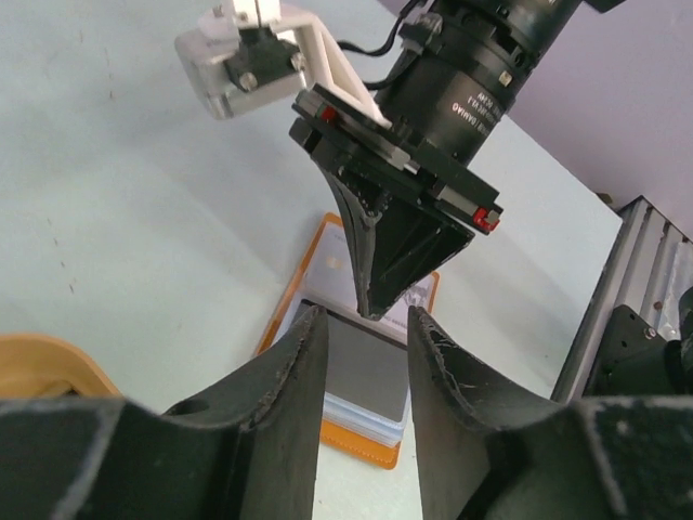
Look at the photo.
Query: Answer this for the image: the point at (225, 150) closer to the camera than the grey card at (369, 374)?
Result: no
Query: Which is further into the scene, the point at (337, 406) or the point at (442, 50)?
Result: The point at (337, 406) is more distant.
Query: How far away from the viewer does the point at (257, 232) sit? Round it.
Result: Depth: 0.33 m.
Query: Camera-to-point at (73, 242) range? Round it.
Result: The depth is 0.28 m.
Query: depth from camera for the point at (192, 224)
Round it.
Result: It's 0.32 m away.
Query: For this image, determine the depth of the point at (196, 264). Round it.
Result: Approximately 0.30 m.
